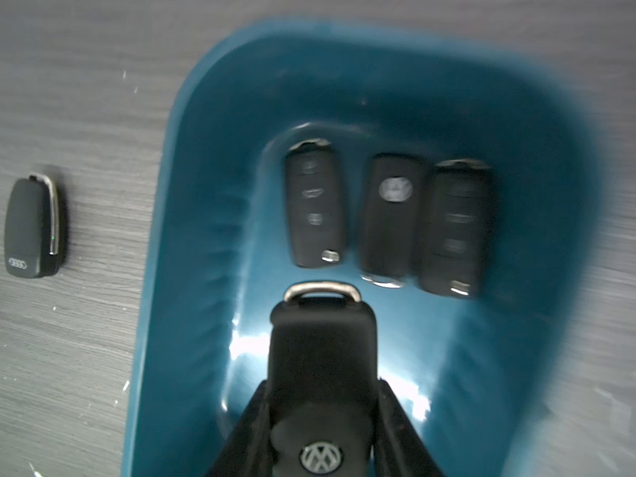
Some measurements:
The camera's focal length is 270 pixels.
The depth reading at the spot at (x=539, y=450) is 15.1cm.
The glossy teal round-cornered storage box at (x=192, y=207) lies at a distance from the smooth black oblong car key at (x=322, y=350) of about 8.6cm.
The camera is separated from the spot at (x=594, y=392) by 14.2cm.
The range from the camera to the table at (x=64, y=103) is 20.5cm.
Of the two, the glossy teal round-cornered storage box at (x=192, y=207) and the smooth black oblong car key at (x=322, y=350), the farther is the glossy teal round-cornered storage box.
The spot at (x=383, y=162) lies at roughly 13.4cm from the camera.
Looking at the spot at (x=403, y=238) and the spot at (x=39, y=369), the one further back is the spot at (x=39, y=369).
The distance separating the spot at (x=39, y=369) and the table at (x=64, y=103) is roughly 20.3cm.
